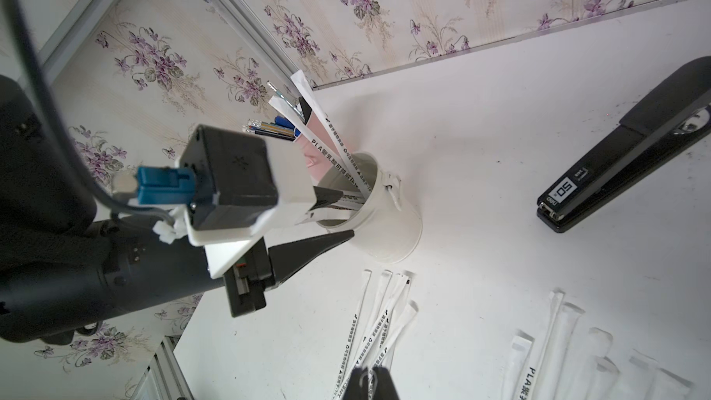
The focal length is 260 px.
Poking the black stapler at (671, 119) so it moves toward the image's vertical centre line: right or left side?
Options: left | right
right
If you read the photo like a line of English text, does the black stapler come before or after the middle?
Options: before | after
after
